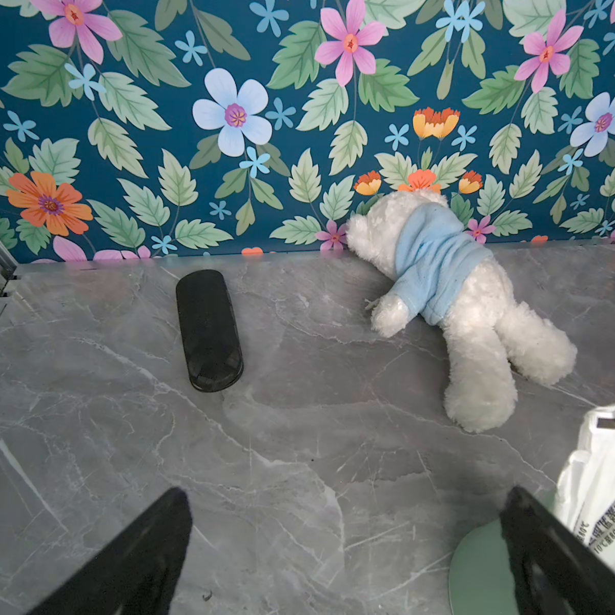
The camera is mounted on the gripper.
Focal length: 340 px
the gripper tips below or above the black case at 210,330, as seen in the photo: below
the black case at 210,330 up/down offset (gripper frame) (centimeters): down 11.0
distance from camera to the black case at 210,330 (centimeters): 39.4
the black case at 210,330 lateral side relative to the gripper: left
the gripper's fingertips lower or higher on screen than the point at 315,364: lower
